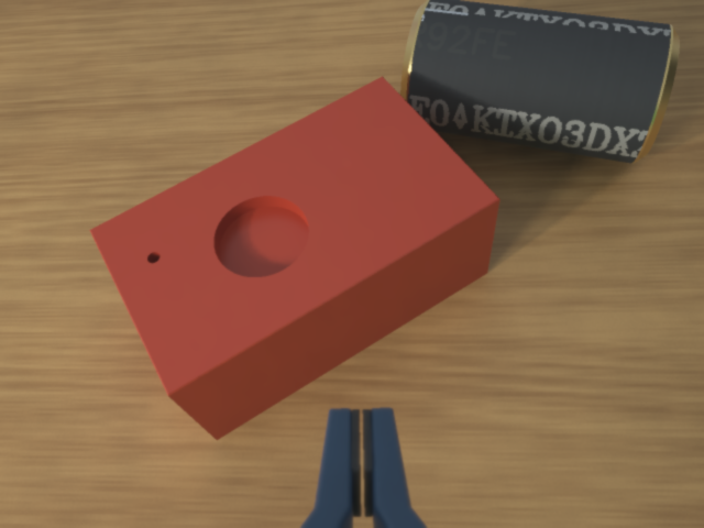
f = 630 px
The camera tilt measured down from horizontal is 59 deg.
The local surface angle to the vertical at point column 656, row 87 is 50 deg.
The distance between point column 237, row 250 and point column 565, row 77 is 16.7 centimetres.
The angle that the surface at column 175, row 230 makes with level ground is 0 deg.
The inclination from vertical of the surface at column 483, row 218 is 0 deg.
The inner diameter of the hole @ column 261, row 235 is 3.9 centimetres.
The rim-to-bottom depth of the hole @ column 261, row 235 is 0.8 centimetres.
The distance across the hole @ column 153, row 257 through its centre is 0.5 centimetres.
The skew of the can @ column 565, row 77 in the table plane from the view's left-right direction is 17 deg.
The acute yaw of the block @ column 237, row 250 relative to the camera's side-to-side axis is 32 deg.
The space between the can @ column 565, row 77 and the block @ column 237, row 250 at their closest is 1.1 centimetres.
